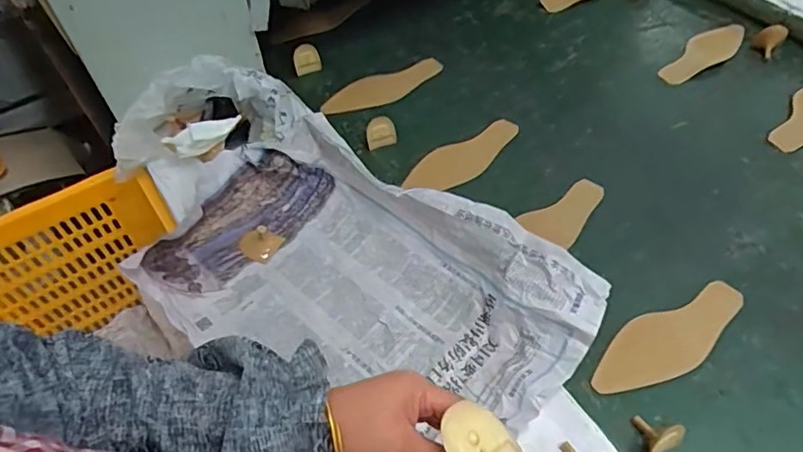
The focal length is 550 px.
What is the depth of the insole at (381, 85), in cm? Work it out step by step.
Endpoints: (321, 107), (442, 70)
Actual size ≈ 22.0 cm
Size in the image = √((442 - 321)² + (107 - 70)²) = 127 px
Distance from the camera = focal length · actual size / size in the image = 550 · 22.0 / 127 = 95.3 cm
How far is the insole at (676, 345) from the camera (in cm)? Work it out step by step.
Endpoints: (592, 377), (741, 307)
Actual size ≈ 19.8 cm
Size in the image = √((741 - 592)² + (377 - 307)²) = 165 px
Distance from the camera = focal length · actual size / size in the image = 550 · 19.8 / 165 = 66.0 cm
